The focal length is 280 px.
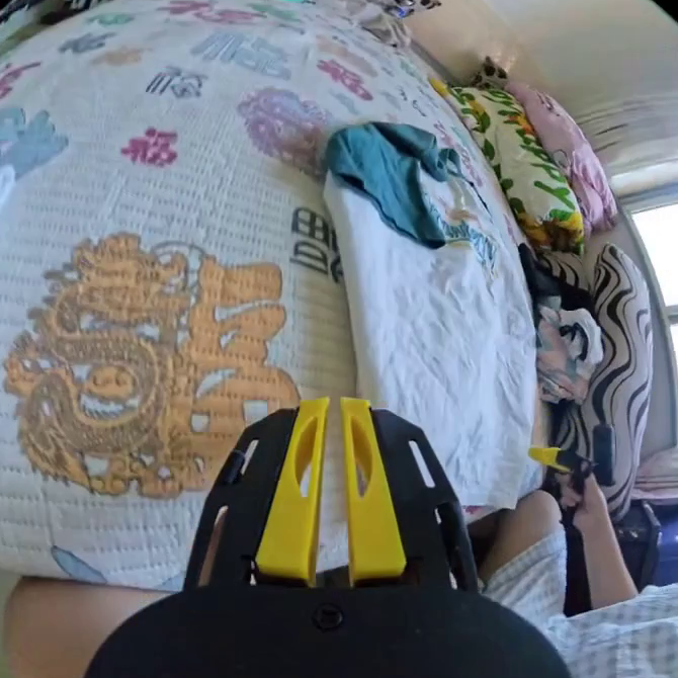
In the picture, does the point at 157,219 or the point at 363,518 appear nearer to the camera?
the point at 363,518

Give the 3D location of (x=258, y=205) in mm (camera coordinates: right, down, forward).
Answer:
(-71, -123, 242)

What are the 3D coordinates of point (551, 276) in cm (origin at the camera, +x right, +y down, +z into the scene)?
(77.9, -26.6, 88.5)

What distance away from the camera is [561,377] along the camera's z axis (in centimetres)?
68.0

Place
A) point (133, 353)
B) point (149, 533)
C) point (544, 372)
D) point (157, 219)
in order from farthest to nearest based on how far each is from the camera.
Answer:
point (544, 372) → point (157, 219) → point (133, 353) → point (149, 533)

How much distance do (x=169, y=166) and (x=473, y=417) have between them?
448 mm

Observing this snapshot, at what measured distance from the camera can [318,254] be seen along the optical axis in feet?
0.866

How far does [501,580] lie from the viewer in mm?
341

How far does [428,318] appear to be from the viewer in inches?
12.70

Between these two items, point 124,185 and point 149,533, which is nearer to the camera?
point 149,533

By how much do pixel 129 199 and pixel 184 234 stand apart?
57mm

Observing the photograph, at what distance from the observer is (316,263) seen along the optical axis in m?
0.260

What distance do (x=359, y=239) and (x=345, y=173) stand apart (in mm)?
85

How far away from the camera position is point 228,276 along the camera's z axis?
20.9 cm

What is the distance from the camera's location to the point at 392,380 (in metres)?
0.267

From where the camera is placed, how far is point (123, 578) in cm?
9.8

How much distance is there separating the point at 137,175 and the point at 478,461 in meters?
0.511

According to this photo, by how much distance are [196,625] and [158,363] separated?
16.2cm

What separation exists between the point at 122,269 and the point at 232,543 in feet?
0.628

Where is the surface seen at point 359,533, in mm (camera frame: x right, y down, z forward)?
(5, 48, 60)

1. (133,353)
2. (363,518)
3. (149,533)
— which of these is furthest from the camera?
(133,353)

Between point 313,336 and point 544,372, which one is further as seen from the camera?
point 544,372

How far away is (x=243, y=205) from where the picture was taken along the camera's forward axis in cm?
23.3
